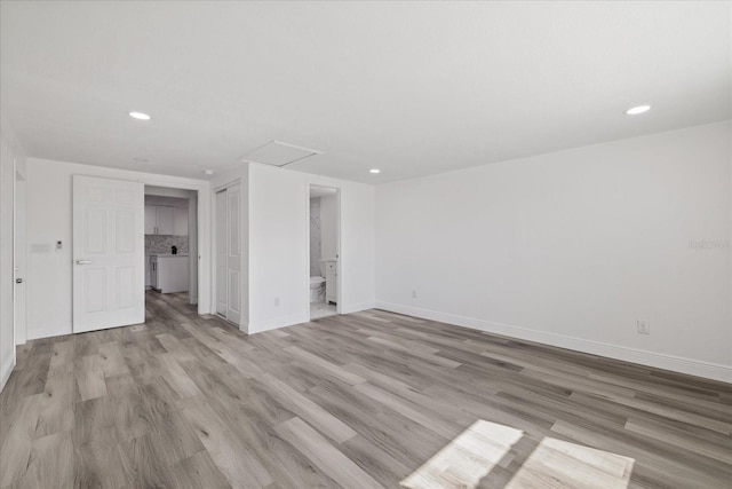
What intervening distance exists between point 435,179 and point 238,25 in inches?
154

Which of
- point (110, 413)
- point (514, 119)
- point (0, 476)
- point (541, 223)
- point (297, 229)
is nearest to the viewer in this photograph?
point (0, 476)

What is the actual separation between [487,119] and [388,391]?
8.13 ft

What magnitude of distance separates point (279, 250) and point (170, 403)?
2.45 metres

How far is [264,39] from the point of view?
165 cm

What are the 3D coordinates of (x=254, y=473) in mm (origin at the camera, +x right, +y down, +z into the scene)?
(-604, 1240, 1720)

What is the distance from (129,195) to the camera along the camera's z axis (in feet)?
15.4

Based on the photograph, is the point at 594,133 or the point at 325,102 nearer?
the point at 325,102

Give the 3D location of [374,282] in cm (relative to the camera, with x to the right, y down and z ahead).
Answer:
(16, 72, 607)

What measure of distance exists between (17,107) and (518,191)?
4.96 meters

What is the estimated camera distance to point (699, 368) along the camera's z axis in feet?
9.66

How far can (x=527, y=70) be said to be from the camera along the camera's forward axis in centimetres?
197

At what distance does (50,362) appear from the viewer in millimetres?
3277

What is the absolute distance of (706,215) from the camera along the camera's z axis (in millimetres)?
2938

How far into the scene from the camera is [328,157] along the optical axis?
396cm

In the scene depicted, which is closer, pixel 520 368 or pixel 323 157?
pixel 520 368

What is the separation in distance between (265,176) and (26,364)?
3201mm

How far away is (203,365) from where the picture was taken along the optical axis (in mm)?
3199

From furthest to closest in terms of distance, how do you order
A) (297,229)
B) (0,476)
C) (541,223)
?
(297,229) > (541,223) > (0,476)

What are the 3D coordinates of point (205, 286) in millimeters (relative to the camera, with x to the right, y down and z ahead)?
(-2766, 728, 5461)

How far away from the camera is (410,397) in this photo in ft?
8.37

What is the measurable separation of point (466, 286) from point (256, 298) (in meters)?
2.98

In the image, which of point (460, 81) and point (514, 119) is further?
point (514, 119)
